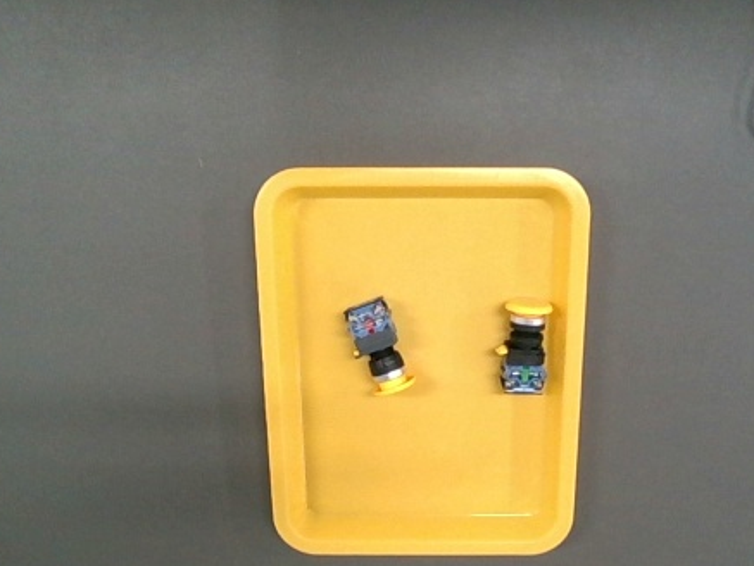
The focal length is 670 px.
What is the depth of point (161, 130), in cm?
54.1
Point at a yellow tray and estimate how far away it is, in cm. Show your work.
Pixel: (447, 466)
Endpoints: (422, 169), (422, 553)
Apparent span = 553 - 169 = 384 px
Actual span: about 33.2 cm
Depth = focal length * actual span / apparent span = 670 * 33.2 / 384 = 57.9 cm
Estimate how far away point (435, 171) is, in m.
0.523
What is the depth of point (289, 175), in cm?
52.0
